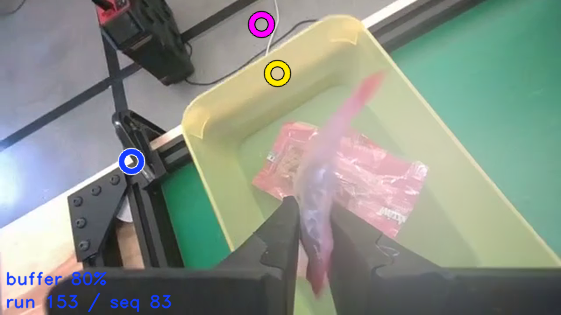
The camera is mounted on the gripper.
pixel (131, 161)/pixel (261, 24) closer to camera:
Pixel (131, 161)
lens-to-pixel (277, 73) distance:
0.2 meters
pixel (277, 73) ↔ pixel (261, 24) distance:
1.2 meters
